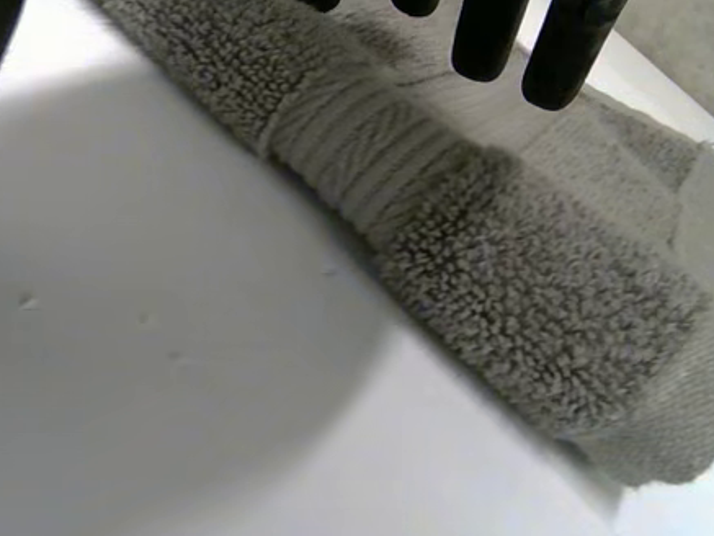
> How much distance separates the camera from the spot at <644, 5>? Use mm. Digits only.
552
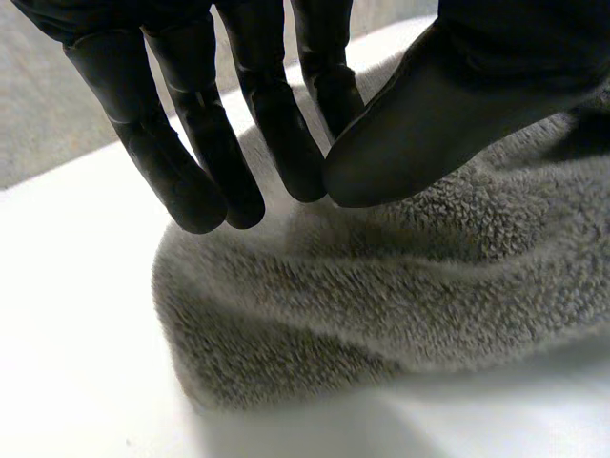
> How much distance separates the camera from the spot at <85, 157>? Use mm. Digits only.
614
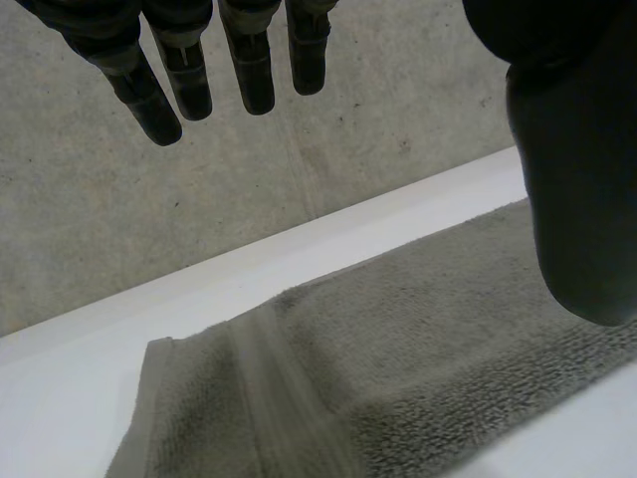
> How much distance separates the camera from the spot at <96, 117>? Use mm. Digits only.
554
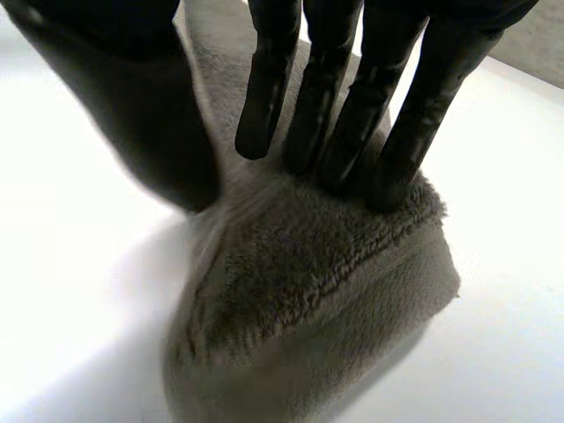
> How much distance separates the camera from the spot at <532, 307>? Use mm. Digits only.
154
